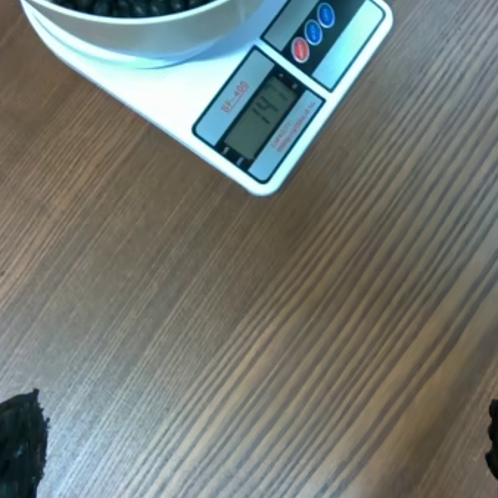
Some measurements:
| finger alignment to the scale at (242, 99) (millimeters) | left: 22; up: 30 |
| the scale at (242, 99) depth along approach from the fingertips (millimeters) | 226 |
